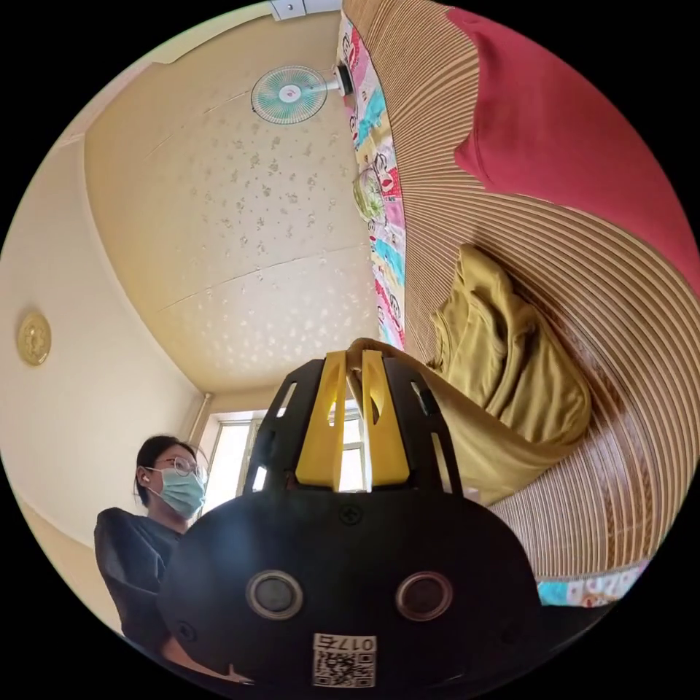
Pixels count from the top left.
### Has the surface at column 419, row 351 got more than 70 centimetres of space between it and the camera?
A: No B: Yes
B

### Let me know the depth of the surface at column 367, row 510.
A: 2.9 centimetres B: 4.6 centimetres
B

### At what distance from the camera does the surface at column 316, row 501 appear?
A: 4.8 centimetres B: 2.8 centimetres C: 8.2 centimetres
A

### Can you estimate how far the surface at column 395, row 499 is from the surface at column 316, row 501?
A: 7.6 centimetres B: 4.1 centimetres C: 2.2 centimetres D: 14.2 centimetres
C

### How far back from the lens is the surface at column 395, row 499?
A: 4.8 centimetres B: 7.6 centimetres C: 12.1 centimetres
A

